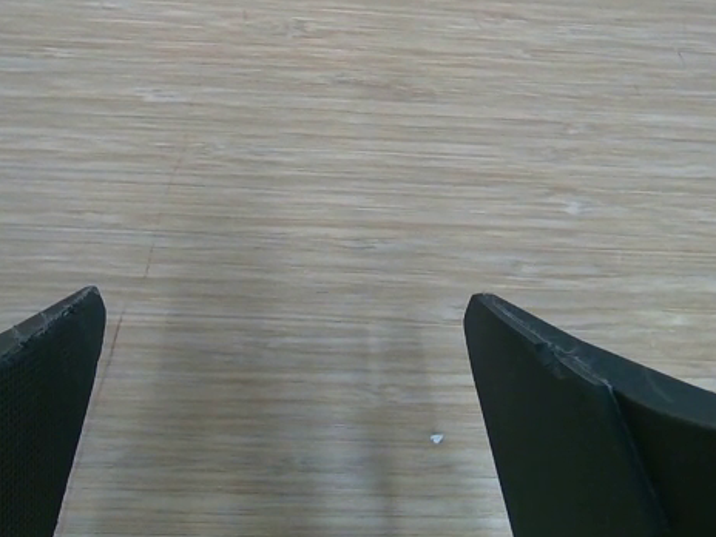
Query: The surface at x=190, y=62 is further than the surface at x=121, y=378 by how much?
Result: ~41 mm
Query: Roughly how far is the surface at x=452, y=125 from the surface at x=550, y=22 in the actual scene?
Result: ~69 mm
Query: Checking: how far is the surface at x=190, y=62 from the surface at x=121, y=378?
Result: ~120 mm
Query: camera to the surface at x=553, y=360 distance pls
Result: ~108 mm
